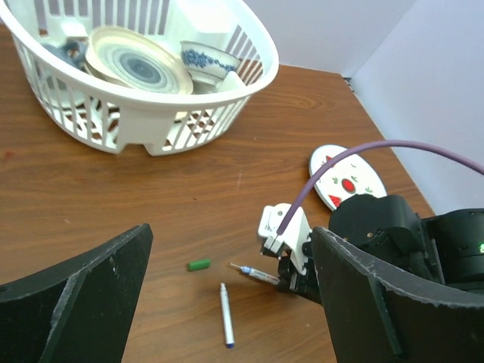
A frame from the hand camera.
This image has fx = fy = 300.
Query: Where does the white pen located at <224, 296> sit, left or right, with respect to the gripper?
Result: Left
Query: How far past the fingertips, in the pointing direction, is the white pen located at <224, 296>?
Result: 76 mm
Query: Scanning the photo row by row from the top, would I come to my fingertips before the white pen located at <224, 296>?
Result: Yes
